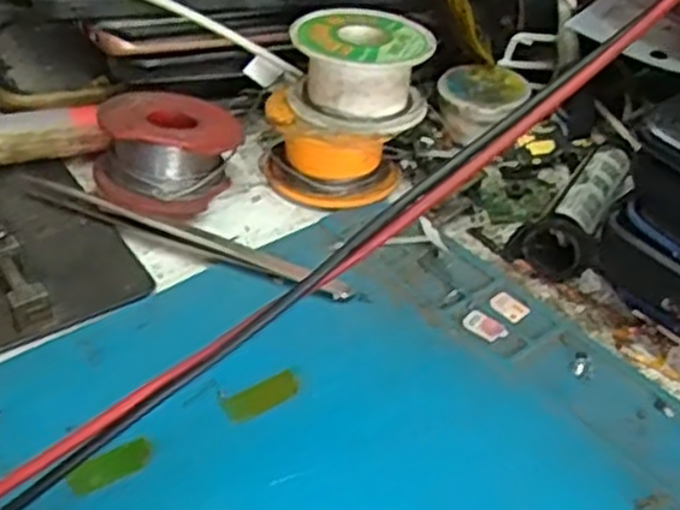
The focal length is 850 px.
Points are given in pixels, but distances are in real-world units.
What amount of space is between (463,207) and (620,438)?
4.48 inches

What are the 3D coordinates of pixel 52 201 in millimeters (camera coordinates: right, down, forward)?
(-105, -20, 314)

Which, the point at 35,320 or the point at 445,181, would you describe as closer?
the point at 445,181

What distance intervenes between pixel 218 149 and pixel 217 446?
4.65 inches

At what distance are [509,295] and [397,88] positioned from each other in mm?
89

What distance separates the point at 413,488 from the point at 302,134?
5.53 inches

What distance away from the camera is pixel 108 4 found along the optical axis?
34.4 centimetres

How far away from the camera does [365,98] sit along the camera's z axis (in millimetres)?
314

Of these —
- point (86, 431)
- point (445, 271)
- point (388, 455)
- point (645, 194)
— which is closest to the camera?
point (86, 431)

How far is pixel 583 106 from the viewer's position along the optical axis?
364 mm

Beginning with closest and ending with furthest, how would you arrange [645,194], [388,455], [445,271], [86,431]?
[86,431], [388,455], [645,194], [445,271]

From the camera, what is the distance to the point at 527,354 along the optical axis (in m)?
0.270

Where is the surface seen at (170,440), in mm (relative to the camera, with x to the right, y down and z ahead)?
(-47, 51, 237)

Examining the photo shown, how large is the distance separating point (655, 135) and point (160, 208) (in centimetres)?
17.3

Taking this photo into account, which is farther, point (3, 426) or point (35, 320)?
point (35, 320)

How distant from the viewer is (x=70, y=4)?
1.129ft

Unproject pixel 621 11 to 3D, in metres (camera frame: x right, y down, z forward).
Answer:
(0.122, -0.106, 0.365)

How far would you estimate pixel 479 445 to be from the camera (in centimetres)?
24.1

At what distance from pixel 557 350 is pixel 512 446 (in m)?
0.045

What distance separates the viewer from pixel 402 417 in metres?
0.248

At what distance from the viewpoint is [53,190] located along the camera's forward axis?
0.315 meters

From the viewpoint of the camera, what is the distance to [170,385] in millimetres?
213

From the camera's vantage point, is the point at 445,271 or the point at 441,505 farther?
the point at 445,271
